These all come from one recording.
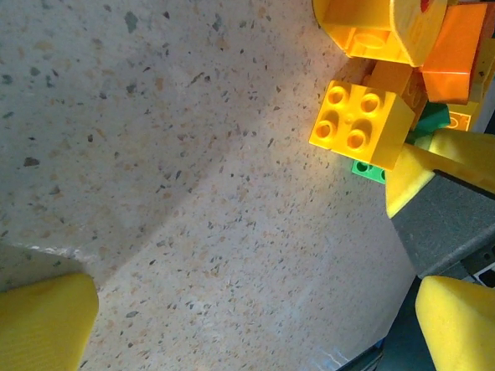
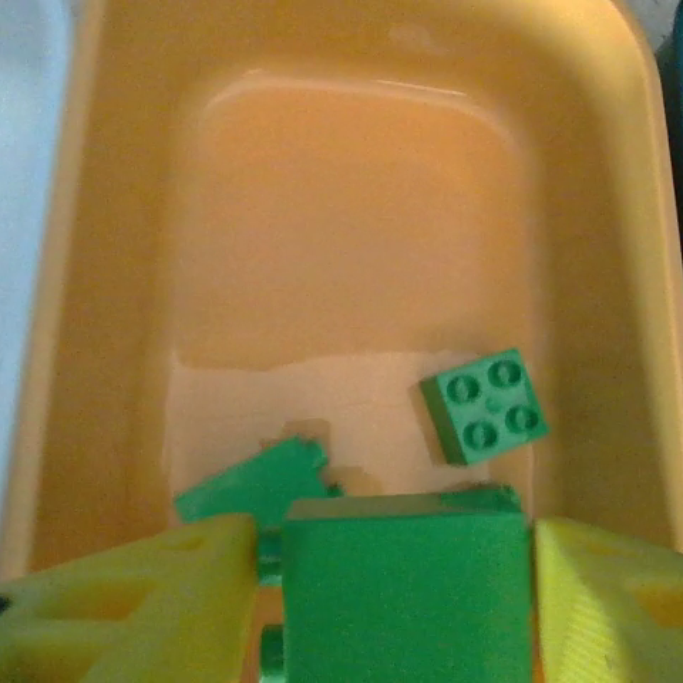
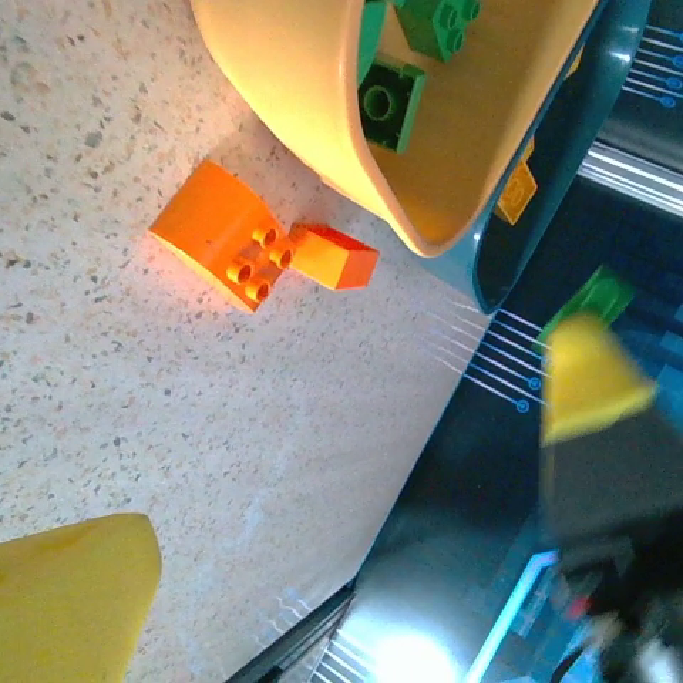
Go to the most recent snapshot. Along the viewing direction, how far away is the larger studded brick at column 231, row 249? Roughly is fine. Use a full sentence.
The depth at the larger studded brick at column 231, row 249 is 19 cm.
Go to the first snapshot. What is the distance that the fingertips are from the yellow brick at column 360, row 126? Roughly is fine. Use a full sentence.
The gap between the jaw tips and the yellow brick at column 360, row 126 is about 9 cm.
